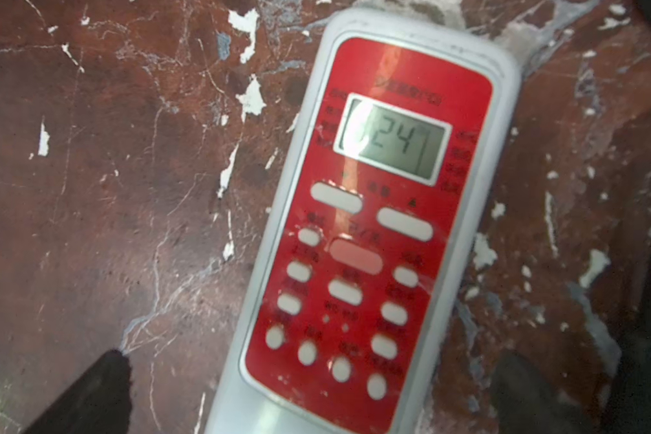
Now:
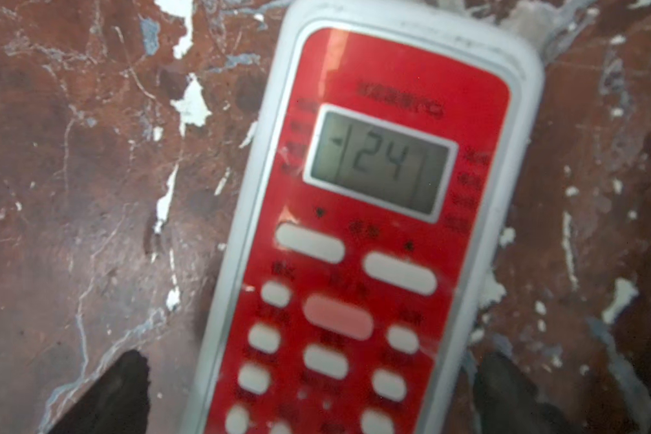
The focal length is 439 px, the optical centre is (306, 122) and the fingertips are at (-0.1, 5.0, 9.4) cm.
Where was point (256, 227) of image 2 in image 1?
[296, 186]
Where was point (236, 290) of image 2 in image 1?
[279, 233]
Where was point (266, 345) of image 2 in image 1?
[300, 276]
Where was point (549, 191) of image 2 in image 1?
[533, 174]
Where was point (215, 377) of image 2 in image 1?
[260, 301]
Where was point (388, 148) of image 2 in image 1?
[399, 129]
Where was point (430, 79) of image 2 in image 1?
[431, 76]
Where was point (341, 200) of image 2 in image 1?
[361, 167]
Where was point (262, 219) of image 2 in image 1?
[301, 179]
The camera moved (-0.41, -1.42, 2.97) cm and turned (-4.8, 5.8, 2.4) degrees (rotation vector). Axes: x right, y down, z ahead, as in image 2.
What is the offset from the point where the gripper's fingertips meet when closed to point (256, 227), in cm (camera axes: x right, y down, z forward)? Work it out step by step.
Same point in image 1: (296, 186)
Lens distortion: small
With the camera's turn undone = (296, 186) rotated by (4.8, -5.8, -2.4) degrees = (253, 150)
Disparity in y = 150 − 227 = -77 px
Pixels from centre = 150 − 122 = 28 px
Depth = (focal length × move down − pixels from centre × move ahead) / disparity = (439 × (-1.42) − 28 × 2.97) / (-77) = (-623.38 − 83.16) / (-77) = -706.54 / (-77) = 9.2 cm
Right of the camera = (x − centre x) × depth / focal length = (256 − 306) × 9.2 / 439 = -1.0 cm
Down from the camera = (y − centre y) × depth / focal length = (227 − 122) × 9.2 / 439 = 2.2 cm
From the fingertips = (right, down, depth) − fingertips = (-1.0, 2.2, 9.2) − (-0.1, 5.0, 9.4) = (-0.9, -2.8, -0.2) cm
Between the fingers? no
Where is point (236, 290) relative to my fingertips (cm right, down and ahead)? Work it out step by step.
Same point in image 1: (279, 233)
Lens distortion: small
With the camera's turn undone = (279, 233) rotated by (4.8, -5.8, -2.4) degrees = (239, 198)
Disparity in y = 198 − 290 = -92 px
Pixels from centre = 198 − 122 = 76 px
Depth = (focal length × move down − pixels from centre × move ahead) / disparity = (439 × (-1.42) − 76 × 2.97) / (-92) = (-623.38 − 225.72) / (-92) = -849.1 / (-92) = 9.2 cm
Right of the camera ≈ -1.5 cm
Down from the camera ≈ 3.3 cm
From the fingertips = (right, down, depth) − fingertips = (-1.5, 3.3, 9.2) − (-0.1, 5.0, 9.4) = (-1.4, -1.7, -0.2) cm
Between the fingers? maybe
